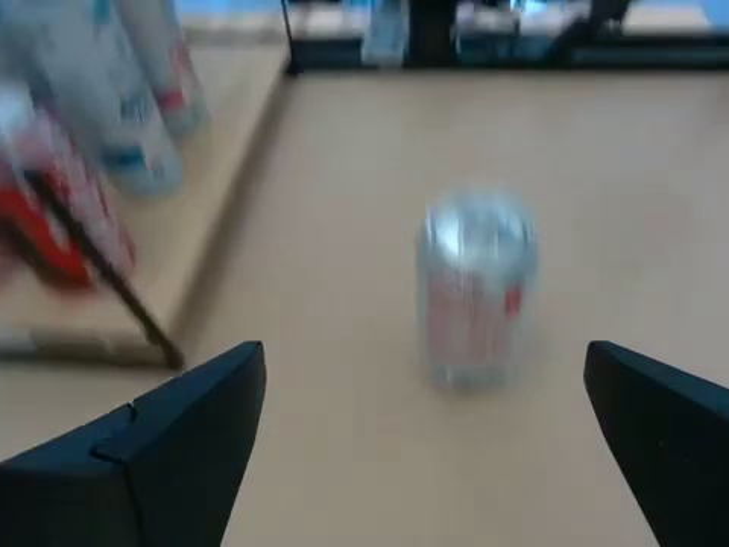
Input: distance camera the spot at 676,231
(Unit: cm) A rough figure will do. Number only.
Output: 41
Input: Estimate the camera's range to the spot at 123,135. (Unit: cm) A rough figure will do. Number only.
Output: 36
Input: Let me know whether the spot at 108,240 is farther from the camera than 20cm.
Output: Yes.
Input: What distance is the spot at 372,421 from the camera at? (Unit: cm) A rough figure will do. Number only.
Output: 32
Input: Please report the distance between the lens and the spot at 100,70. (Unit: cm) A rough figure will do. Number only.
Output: 32
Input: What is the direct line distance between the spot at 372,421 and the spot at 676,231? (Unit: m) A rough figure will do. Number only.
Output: 0.30
